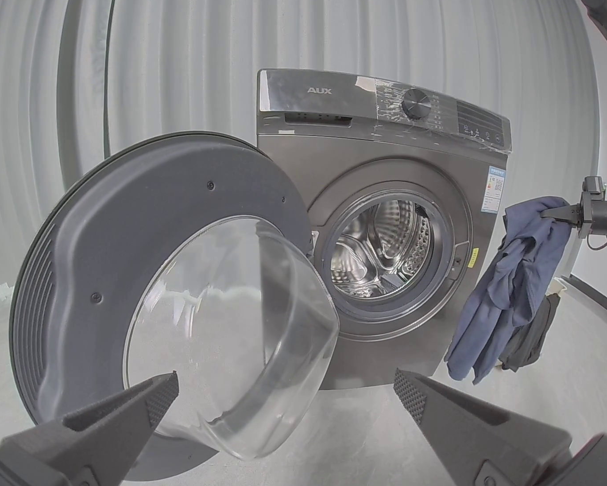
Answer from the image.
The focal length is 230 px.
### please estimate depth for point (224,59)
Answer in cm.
approximately 74.4 centimetres

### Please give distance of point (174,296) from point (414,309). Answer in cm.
approximately 58.2 centimetres

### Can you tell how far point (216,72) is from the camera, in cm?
approximately 76.0 centimetres

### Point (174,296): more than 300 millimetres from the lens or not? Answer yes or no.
no

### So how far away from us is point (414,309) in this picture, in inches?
approximately 22.3 inches

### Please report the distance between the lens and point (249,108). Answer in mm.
approximately 846 millimetres

